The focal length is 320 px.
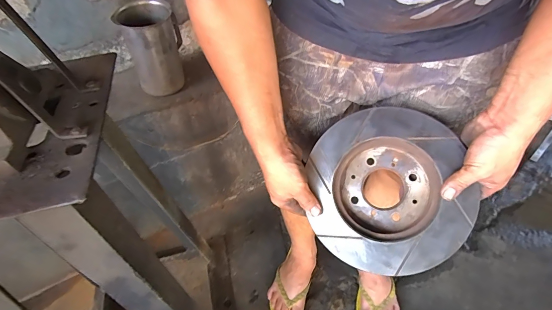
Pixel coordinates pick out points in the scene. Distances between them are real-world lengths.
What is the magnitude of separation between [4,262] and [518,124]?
3.903 feet

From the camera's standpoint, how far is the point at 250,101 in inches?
16.96

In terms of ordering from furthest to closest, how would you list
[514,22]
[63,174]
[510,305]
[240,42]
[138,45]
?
1. [510,305]
2. [138,45]
3. [514,22]
4. [240,42]
5. [63,174]

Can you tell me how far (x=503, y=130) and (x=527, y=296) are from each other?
82.9 cm

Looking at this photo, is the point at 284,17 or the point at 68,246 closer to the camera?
the point at 68,246

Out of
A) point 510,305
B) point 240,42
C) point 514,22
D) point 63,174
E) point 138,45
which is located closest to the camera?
point 63,174

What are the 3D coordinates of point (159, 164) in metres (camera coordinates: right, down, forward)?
(-0.349, 0.028, 0.953)

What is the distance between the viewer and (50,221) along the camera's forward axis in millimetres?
380

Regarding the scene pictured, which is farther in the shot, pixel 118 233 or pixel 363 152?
pixel 363 152

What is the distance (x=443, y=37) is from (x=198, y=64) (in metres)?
0.713

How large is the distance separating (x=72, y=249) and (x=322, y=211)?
36.0 cm

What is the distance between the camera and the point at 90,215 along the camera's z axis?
403mm

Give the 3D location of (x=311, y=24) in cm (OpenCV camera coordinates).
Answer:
(5.3, -19.8, 47.9)

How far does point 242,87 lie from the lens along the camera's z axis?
423 mm

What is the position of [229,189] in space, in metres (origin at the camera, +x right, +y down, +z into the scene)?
(-0.171, 0.127, 1.166)

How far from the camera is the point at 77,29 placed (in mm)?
776

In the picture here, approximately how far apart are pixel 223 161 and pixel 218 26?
693mm

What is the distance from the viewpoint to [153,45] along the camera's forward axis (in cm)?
72.7

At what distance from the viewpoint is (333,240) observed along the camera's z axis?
19.92 inches

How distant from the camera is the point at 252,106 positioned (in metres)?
0.434

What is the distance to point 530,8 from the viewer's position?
1.439 feet

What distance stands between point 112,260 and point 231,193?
2.472 feet

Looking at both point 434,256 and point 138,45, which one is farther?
point 138,45
